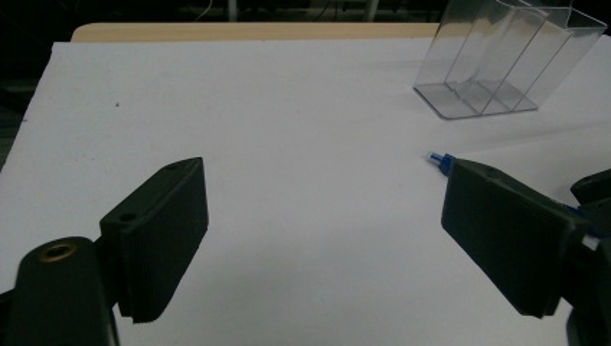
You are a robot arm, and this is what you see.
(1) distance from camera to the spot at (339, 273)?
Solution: Maybe 17.6 cm.
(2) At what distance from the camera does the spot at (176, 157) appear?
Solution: It's roughly 21.9 cm from the lens.
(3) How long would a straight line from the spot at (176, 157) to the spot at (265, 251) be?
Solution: Best guess: 9.6 cm.
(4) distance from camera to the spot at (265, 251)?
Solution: I'd estimate 17.9 cm.
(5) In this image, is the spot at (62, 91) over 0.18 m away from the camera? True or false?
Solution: True
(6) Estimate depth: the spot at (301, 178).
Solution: 22.1 cm or so.
